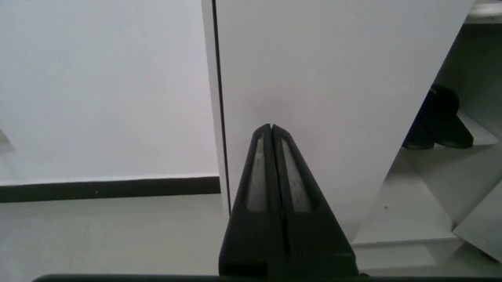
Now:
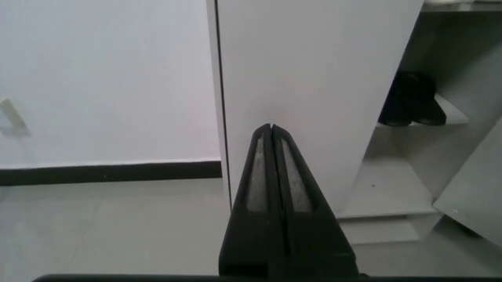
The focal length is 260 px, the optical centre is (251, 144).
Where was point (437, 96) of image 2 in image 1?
[460, 115]
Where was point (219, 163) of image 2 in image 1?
[217, 178]
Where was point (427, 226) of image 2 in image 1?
[446, 253]
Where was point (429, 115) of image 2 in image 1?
[453, 136]
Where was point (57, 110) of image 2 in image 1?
[43, 124]
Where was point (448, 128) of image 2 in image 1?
[472, 148]
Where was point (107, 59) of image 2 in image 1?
[96, 71]
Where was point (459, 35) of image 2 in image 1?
[486, 46]
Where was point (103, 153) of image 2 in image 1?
[95, 169]
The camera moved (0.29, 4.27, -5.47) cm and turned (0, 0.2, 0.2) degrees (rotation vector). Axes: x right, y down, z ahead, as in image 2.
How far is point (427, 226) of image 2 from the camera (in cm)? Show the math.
In image 1: (446, 253)
Lens distortion: small
Without the rotation = (446, 253) rotated by (0, -0.2, -0.2) degrees = (445, 252)
Shift in y = 252 - 226 = 26 px
Pixels from centre = 252 - 144 = 108 px
Depth = (focal length × move down - pixels from centre × move ahead) / shift = (260 × 4.27 - 108 × (-5.47)) / 26 = (1110.2 - (-590.76)) / 26 = 1700.96 / 26 = 65.4 cm
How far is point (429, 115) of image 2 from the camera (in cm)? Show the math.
In image 1: (453, 136)
Lens distortion: small
Without the rotation = (453, 136) rotated by (0, -0.2, -0.2) degrees = (452, 135)
Shift in x = 452 - 429 = 23 px
Pixels from centre = 452 - 251 = 201 px
Depth = (focal length × move right - pixels from centre × move ahead) / shift = (260 × 0.29 - 201 × (-5.47)) / 23 = (75.4 - (-1099.47)) / 23 = 1174.87 / 23 = 51.1 cm
